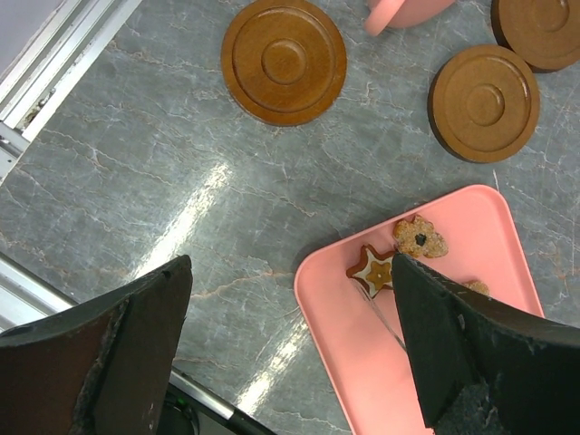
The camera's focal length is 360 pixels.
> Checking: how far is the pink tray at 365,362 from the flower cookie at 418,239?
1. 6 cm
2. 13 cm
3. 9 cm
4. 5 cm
2
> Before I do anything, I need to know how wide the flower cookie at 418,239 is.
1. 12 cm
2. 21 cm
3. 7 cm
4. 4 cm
4
